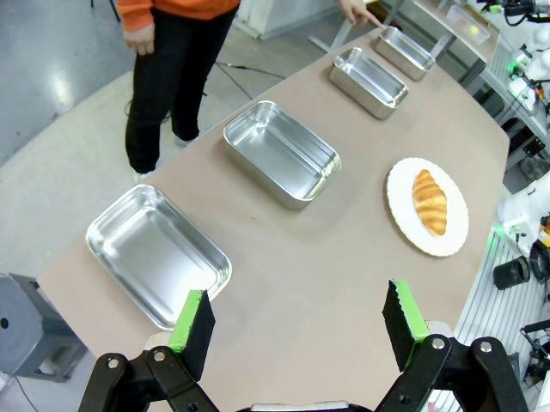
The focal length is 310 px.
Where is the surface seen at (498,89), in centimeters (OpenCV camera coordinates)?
(119.7, -64.9, 127.8)

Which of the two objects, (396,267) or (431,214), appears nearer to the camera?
(396,267)

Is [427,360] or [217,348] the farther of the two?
[217,348]

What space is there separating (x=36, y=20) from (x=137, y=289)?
2.703m

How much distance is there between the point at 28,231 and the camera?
1.158 meters

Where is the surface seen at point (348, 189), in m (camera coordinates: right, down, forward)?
(0.136, -0.040, 0.566)

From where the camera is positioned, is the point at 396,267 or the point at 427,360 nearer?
the point at 427,360

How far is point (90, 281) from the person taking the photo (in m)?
0.384

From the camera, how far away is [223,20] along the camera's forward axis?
0.851m

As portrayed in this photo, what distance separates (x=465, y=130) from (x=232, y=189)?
707 mm

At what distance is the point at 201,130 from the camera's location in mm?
1605

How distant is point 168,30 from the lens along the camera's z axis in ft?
2.321

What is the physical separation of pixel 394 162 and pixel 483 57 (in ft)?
3.547

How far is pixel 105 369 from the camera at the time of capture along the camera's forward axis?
0.083 metres

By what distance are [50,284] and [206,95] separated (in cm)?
155.8

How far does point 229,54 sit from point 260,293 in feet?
6.161

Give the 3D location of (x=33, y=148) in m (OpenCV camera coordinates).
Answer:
(-1.304, -0.334, 1.306)

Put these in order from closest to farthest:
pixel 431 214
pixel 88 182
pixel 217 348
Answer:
pixel 217 348
pixel 431 214
pixel 88 182

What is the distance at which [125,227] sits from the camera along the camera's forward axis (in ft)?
1.398

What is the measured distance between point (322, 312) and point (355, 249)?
12.5cm

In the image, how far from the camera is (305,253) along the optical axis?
1.617 ft

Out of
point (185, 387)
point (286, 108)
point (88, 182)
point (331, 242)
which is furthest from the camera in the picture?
point (88, 182)

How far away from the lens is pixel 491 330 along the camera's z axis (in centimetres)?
69.4
